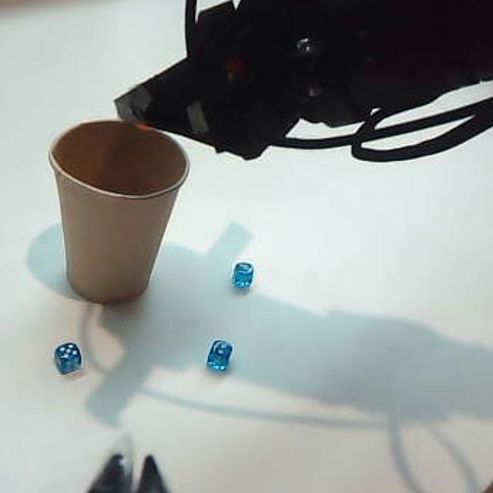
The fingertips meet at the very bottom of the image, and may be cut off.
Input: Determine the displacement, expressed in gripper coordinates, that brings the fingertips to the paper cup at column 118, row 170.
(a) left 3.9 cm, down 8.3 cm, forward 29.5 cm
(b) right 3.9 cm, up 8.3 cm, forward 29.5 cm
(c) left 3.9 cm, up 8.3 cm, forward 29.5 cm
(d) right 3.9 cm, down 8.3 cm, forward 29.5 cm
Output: a
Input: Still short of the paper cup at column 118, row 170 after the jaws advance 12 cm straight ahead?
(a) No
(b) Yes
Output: b
